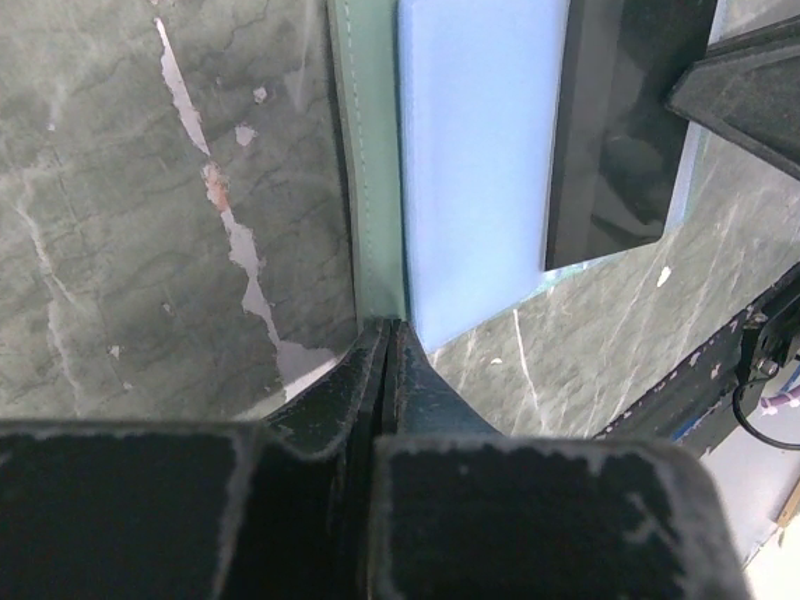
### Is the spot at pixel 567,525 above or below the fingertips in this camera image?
Below.

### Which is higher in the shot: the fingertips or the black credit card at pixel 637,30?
The black credit card at pixel 637,30.

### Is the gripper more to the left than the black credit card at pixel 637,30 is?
Yes.

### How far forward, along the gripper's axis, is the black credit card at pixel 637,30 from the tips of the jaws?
72 mm.

